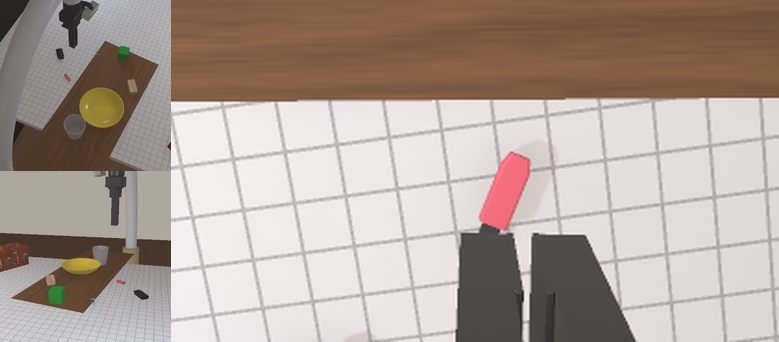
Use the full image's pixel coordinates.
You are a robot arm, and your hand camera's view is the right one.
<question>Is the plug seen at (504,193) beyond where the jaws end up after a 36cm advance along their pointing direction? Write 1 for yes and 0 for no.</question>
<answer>0</answer>
